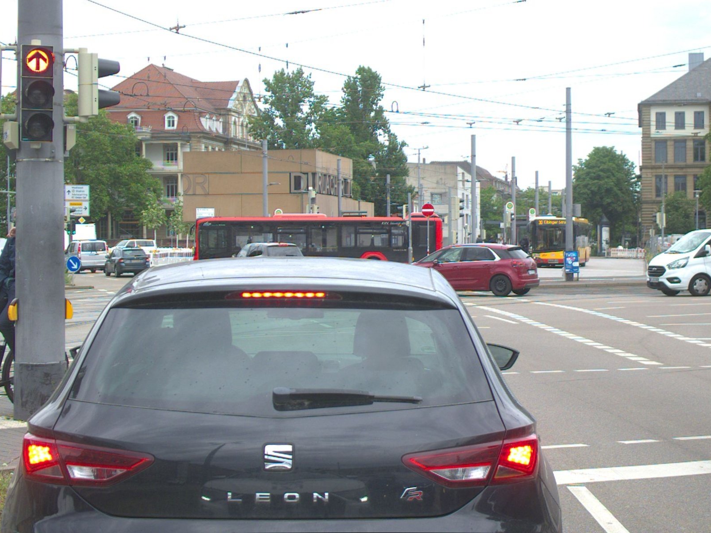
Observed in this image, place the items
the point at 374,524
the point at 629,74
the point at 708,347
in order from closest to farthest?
the point at 374,524 → the point at 708,347 → the point at 629,74

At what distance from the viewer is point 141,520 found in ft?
13.8

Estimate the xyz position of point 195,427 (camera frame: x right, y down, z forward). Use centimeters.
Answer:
(-46, 46, 435)

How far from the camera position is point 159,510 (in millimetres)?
4181

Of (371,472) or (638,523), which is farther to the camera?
(638,523)

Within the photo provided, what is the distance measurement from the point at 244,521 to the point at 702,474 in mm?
6865

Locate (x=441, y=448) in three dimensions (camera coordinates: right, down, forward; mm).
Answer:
(242, 508, 4268)

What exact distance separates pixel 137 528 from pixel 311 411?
22.8 inches

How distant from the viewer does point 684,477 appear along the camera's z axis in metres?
10.3

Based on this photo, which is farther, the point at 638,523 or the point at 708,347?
the point at 708,347

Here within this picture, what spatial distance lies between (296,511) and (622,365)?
16.6 m

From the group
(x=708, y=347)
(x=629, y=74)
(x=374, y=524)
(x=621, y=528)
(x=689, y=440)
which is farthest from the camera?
(x=629, y=74)

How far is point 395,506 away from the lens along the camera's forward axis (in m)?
4.21

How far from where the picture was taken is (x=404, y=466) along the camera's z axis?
14.0 ft

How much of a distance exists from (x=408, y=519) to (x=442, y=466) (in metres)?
0.17

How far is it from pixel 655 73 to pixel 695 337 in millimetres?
11776

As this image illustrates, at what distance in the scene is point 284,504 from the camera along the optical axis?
4.24 meters

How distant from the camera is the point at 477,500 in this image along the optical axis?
4263mm

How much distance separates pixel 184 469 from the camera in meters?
4.21

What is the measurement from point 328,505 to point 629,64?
30874 mm

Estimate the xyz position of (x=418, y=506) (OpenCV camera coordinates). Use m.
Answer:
(0.17, 0.66, 4.21)

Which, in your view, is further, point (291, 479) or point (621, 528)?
point (621, 528)

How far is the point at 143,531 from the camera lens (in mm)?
4215
